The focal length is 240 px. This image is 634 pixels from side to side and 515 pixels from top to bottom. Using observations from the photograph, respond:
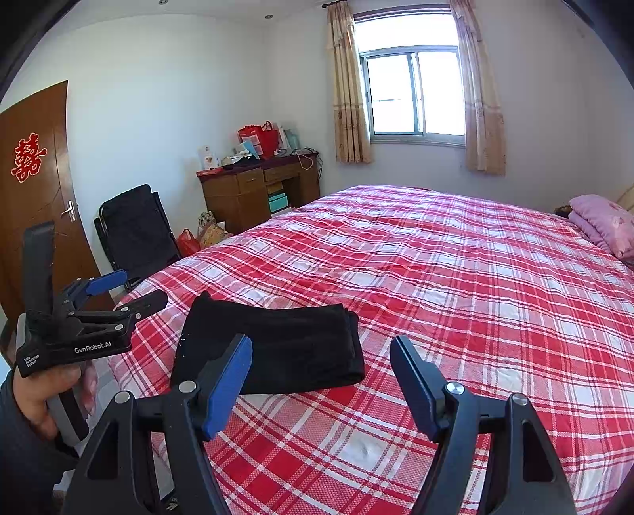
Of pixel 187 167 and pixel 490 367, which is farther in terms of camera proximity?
pixel 187 167

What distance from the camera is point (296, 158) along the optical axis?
89.10 inches

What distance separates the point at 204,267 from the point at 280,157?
6.468ft

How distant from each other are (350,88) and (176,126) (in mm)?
1698

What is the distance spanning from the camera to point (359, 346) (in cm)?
33.6

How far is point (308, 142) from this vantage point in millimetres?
2514

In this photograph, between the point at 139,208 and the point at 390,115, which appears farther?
the point at 390,115

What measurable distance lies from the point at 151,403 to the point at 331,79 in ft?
9.37

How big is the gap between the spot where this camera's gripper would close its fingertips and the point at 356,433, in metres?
0.19

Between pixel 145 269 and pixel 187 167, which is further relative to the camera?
pixel 187 167

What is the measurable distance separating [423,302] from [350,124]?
221.6 centimetres

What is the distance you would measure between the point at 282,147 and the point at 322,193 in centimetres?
70.9

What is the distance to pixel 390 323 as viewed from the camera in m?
0.40

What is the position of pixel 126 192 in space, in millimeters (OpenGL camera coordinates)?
(-1580, 661, -1459)

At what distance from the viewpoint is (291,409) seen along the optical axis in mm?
271

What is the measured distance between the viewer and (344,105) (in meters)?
1.98

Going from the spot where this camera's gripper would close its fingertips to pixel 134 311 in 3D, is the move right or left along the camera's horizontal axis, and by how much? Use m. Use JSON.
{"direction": "left", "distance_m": 0.145}

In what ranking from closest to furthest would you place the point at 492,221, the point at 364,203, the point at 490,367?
1. the point at 490,367
2. the point at 492,221
3. the point at 364,203

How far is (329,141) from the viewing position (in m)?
2.38

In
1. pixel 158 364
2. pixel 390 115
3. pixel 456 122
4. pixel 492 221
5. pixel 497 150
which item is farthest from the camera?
pixel 390 115

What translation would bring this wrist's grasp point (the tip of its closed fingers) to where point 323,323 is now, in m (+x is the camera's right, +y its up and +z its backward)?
(0.005, -0.040, -0.234)

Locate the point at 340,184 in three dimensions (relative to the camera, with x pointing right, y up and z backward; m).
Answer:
(0.236, 0.973, -2.549)

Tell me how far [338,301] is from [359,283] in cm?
7.5

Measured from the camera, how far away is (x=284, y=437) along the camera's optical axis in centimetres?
23.8

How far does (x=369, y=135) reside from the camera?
2.12 m

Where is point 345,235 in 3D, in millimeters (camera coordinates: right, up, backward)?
(83, 117, -750)

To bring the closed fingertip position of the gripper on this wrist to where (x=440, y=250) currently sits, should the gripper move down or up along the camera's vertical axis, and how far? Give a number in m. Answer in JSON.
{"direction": "up", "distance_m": 0.098}
